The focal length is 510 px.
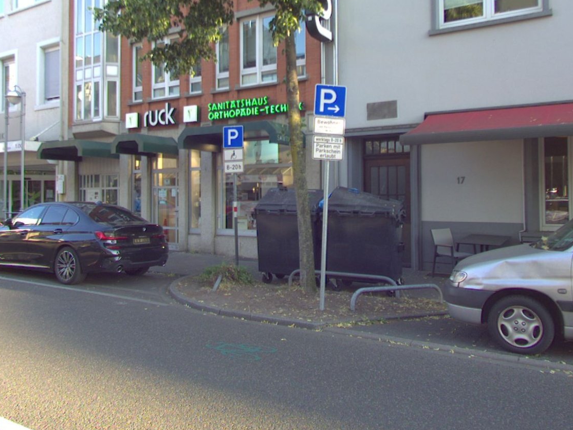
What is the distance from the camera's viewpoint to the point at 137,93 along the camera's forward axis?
14472mm

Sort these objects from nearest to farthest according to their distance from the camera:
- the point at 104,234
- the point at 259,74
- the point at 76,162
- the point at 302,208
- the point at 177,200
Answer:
1. the point at 302,208
2. the point at 104,234
3. the point at 259,74
4. the point at 177,200
5. the point at 76,162

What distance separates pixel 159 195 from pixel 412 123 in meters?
7.09

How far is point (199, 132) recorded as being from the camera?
11200mm

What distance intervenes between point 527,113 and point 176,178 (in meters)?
8.42

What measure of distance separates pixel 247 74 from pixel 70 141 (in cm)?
662

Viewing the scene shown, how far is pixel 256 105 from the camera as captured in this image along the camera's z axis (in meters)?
11.8

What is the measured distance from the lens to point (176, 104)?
13.3 metres

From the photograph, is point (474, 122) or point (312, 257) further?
point (474, 122)

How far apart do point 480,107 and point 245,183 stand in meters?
10.9

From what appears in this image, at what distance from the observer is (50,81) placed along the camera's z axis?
640 inches

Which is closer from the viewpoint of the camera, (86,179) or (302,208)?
(302,208)

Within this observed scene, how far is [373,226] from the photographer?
8.00 metres

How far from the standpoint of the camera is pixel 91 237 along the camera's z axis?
27.9 ft

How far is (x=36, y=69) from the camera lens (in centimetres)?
1632

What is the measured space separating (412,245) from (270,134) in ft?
11.4

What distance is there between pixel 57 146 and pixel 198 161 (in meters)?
3.93

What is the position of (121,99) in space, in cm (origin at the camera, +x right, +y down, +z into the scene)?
(-473, -321, 1425)

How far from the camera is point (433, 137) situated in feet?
26.9

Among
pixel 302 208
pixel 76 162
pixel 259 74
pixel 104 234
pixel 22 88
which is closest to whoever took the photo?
pixel 302 208

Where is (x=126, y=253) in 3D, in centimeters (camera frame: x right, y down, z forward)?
(-278, 64, 877)

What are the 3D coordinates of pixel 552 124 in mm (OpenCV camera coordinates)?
(3715, -1238, 7397)

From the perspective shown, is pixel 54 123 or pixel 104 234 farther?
pixel 54 123
